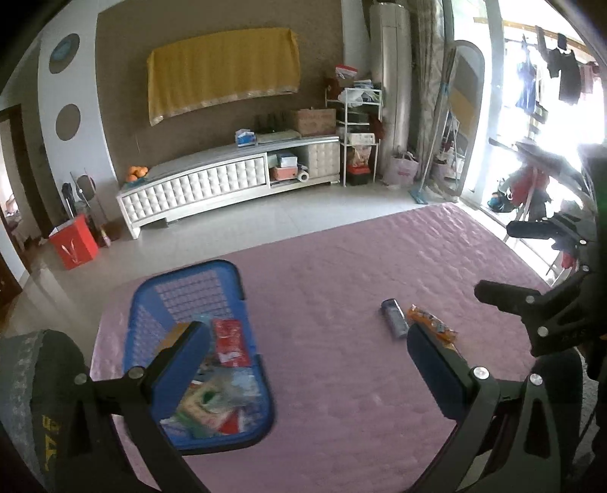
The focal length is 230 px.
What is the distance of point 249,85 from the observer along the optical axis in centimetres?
135.7

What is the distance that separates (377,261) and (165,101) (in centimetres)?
176.5

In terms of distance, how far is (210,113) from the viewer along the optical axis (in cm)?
144.1

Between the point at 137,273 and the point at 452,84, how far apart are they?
2962 millimetres

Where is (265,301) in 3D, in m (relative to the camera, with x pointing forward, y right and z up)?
(0.442, -0.082, -0.092)

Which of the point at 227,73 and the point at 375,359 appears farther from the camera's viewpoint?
the point at 227,73

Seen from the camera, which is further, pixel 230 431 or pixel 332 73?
pixel 332 73

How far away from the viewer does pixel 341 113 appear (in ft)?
5.013

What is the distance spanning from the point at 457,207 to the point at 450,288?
1.414ft

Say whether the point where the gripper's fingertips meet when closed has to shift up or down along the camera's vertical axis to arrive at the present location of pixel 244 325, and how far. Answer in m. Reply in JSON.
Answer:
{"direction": "down", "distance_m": 0.049}

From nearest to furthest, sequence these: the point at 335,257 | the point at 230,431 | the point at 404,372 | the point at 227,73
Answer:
the point at 230,431 < the point at 404,372 < the point at 335,257 < the point at 227,73

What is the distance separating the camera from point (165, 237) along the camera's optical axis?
142.6cm

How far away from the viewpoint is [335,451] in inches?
9.01

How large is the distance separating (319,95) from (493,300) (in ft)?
6.796

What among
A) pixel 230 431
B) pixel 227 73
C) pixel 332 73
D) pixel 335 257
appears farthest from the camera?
pixel 332 73

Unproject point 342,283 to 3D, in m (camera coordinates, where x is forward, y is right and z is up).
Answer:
(0.470, 0.070, -0.060)

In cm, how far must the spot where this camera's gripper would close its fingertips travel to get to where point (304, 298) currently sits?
31.8

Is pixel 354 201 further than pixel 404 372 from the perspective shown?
Yes

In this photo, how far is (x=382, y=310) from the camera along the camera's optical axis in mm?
411

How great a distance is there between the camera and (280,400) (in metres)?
0.294

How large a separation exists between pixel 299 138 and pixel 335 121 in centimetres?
34.1

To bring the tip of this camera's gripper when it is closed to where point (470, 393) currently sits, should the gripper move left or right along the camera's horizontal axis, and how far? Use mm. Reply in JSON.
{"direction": "right", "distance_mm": 54}

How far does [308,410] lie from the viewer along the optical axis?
0.281 meters

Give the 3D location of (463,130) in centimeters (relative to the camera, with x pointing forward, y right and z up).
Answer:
(193.0, 177.2, 141.5)

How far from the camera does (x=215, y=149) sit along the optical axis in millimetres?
1559

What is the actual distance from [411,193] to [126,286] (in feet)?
6.384

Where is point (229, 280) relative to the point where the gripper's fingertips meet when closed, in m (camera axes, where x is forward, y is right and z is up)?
(0.204, -0.117, -0.004)
